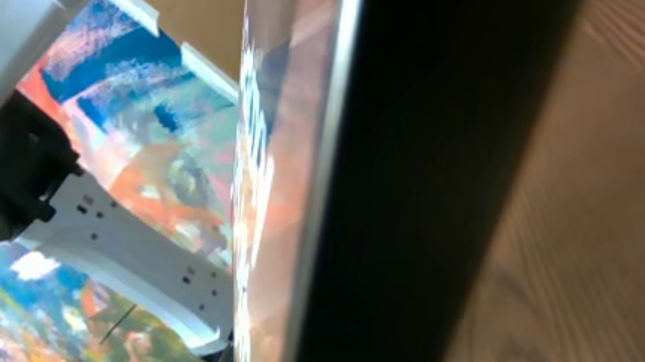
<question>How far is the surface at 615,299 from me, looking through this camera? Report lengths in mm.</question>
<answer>Maybe 383mm.</answer>
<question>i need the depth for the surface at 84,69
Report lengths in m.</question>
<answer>Depth: 0.900m.</answer>
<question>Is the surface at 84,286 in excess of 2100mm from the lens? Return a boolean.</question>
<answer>False</answer>
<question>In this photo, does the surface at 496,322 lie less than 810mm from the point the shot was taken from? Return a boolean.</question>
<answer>True</answer>
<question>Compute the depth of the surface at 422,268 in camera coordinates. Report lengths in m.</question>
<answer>I'd estimate 0.051m.</answer>
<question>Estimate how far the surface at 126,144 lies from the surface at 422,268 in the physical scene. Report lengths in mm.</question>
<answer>My estimate is 1042mm.</answer>
